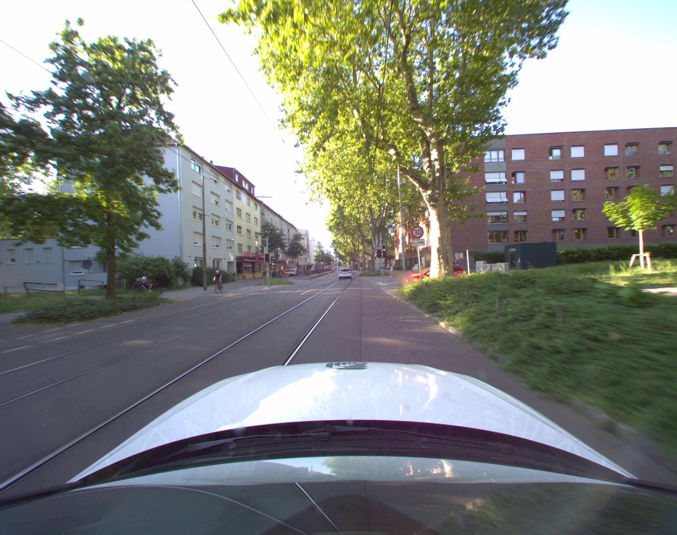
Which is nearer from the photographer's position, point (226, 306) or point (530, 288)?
point (530, 288)

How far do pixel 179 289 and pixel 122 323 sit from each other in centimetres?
1620

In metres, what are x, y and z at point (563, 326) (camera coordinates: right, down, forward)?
(3.13, 0.84, 3.59)

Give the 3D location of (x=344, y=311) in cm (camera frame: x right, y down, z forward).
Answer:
(4, 156, 881)

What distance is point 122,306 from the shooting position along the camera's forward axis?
11.2 meters

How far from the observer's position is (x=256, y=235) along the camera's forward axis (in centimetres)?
4864

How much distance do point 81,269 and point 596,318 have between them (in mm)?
38361

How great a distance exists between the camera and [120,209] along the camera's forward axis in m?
11.2

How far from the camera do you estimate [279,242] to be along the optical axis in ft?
147

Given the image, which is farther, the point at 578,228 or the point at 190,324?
the point at 578,228

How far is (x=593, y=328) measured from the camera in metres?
3.42

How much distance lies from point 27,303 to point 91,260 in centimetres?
1543

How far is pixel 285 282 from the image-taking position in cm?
2738

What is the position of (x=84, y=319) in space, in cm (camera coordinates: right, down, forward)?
(-978, 200, 956)

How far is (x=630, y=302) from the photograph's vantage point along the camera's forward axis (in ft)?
15.7

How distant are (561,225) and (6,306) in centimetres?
5693

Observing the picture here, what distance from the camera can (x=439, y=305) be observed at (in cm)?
810

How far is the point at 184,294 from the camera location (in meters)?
19.1

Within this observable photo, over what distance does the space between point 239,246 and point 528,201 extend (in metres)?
45.5

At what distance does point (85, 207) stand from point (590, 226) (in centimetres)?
5621

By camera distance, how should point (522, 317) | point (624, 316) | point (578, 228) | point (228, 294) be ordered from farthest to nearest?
point (578, 228) → point (228, 294) → point (522, 317) → point (624, 316)

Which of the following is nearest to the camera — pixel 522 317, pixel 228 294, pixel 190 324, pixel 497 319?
pixel 522 317
